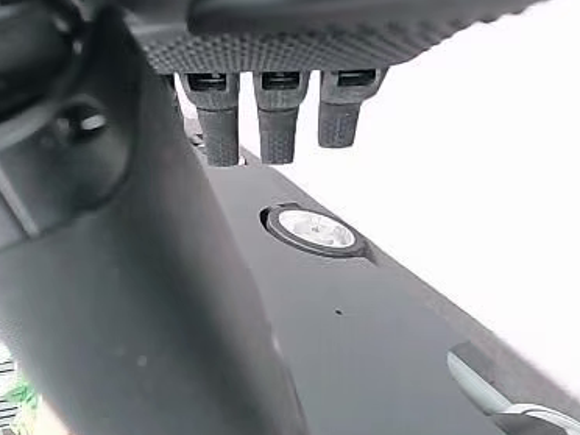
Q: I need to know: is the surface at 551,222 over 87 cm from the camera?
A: Nope
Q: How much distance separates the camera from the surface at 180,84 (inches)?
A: 5.6
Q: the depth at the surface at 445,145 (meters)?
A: 0.786
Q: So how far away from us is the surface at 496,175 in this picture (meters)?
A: 0.722
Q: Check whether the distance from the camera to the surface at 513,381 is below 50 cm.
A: Nope
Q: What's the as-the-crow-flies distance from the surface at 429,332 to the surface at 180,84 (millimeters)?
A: 645
